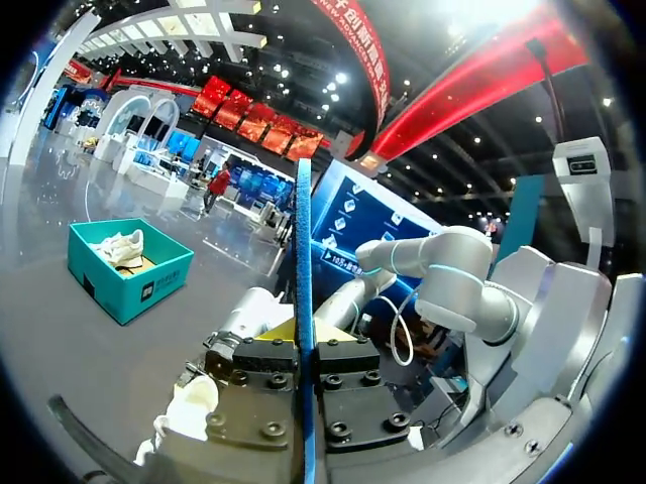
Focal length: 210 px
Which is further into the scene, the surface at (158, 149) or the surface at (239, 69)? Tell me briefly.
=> The surface at (239, 69) sits farther back.
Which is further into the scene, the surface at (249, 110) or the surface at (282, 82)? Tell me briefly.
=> The surface at (249, 110) sits farther back.
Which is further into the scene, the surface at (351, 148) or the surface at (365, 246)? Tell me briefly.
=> The surface at (351, 148) sits farther back.
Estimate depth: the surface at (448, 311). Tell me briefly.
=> About 0.30 m from the camera.
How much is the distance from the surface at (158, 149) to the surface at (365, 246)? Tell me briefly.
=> Around 5.90 m.
